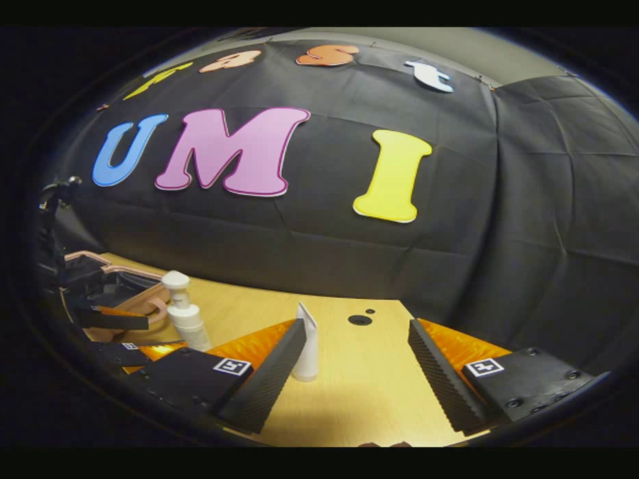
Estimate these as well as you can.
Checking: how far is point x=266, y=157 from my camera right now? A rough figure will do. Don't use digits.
Forty-seven centimetres.
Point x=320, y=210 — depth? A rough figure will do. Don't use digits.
Fifty centimetres.
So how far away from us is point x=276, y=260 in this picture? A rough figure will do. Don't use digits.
Fifty-four centimetres.
